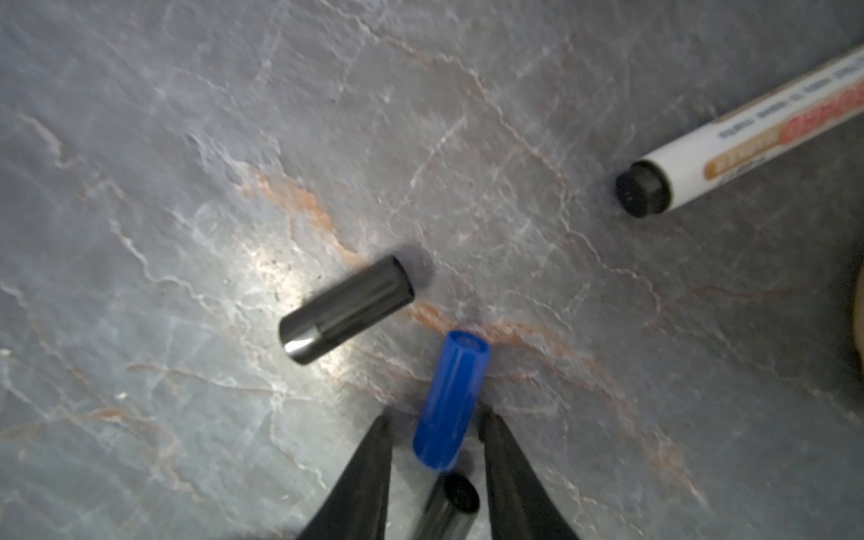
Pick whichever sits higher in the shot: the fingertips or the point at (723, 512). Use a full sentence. The fingertips are higher in the shot.
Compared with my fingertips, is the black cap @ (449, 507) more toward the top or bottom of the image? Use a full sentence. The black cap @ (449, 507) is closer to the bottom edge than the fingertips.
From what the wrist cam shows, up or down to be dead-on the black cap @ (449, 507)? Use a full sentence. From the wrist cam's viewpoint, getting the tool on the black cap @ (449, 507) means going down.
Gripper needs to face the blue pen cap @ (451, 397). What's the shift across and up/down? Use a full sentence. The alignment correction needed for the blue pen cap @ (451, 397) in the end effector's frame is 0.5 cm to the right and 1.7 cm up.
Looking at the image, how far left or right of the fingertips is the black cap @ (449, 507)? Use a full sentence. Taken left-right from the claw, the black cap @ (449, 507) is located 0.4 cm to the right.
